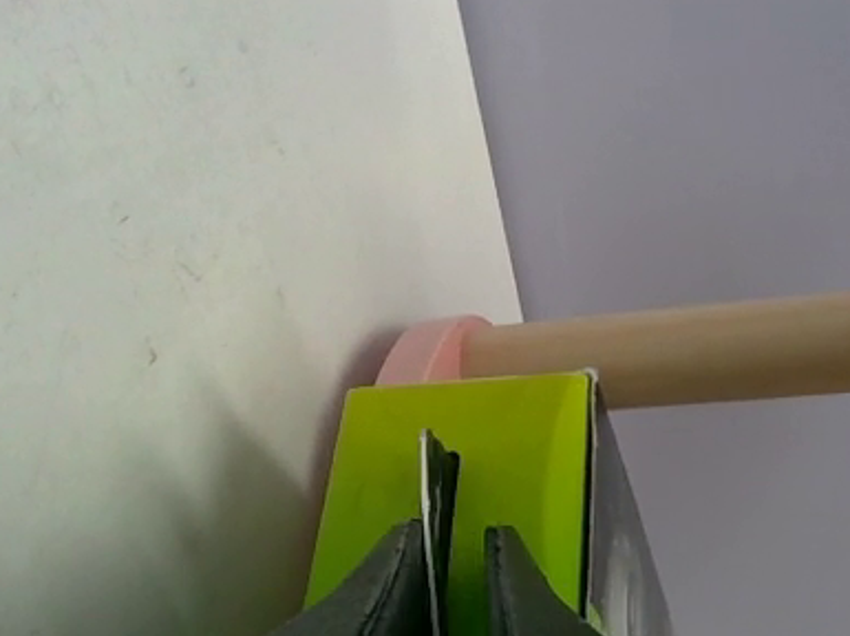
Query: Left or right: which lateral move takes the gripper toward the wooden post at (738,341)?
A: right
B: left
Result: A
Query: Picture the gripper moving 30 mm forward the way it points: would its fingertips end up past the pack at (504,506)?
A: No
B: Yes
Result: B
Query: Is the pack at (504,506) within 34 mm of the axis the gripper points along?
A: Yes
B: No
Result: A
Query: Up or down in the image: which way must the pack at (504,506) move to reach the wooden post at (738,341)?
A: up
B: down
Result: A
